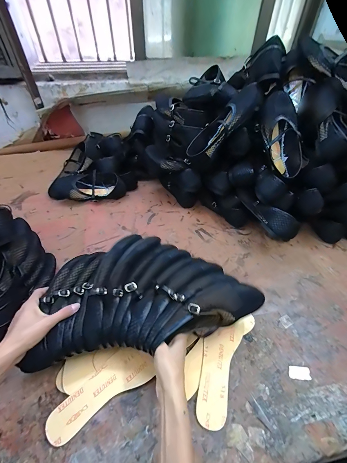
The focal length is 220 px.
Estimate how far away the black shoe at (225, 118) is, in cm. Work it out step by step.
Edge pixels: (257, 86), (191, 159)
Real size across the view ≈ 26.7 cm
Size in the image = sqrt((257 - 191)^2 + (159 - 86)^2) = 98 px
Depth = focal length * real size / size in the image = 220 * 26.7 / 98 = 59.9 cm
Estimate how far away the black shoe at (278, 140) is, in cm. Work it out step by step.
Edge pixels: (272, 92), (289, 179)
Real size across the view ≈ 24.9 cm
Size in the image = sqrt((289 - 272)^2 + (179 - 92)^2) = 89 px
Depth = focal length * real size / size in the image = 220 * 24.9 / 89 = 61.6 cm
